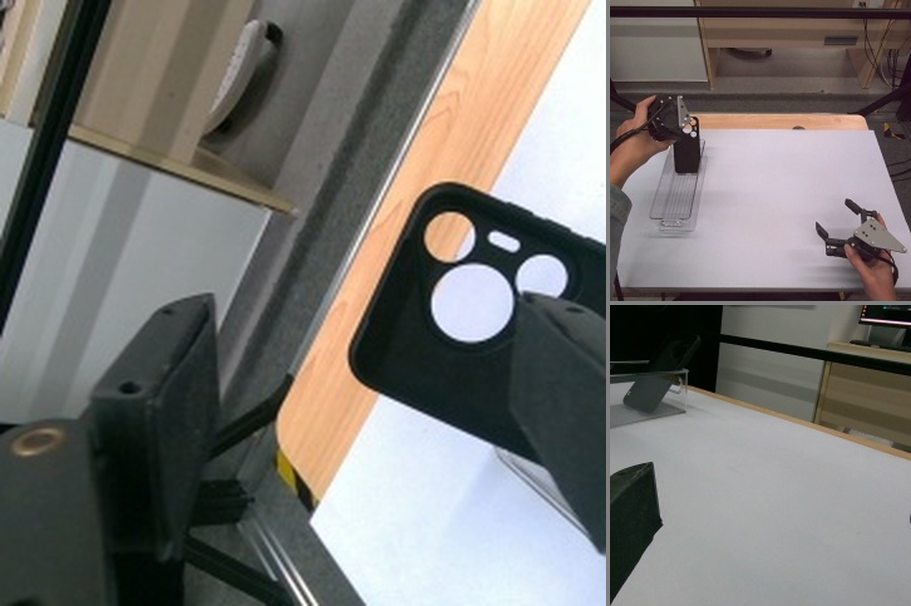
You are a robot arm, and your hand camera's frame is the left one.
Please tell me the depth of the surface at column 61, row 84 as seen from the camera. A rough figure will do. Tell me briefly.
Looks like 81 cm.

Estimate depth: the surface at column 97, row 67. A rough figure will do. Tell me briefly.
111 cm.

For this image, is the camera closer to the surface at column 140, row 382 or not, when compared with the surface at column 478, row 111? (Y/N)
Y

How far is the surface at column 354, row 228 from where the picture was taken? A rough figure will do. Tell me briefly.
131 cm, roughly.

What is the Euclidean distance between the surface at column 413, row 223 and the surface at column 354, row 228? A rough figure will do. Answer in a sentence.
It comes to 114 cm.

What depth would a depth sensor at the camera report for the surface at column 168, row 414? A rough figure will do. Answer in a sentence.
The surface at column 168, row 414 sits about 7 cm away.

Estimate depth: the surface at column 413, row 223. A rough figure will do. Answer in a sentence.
It's about 19 cm away.

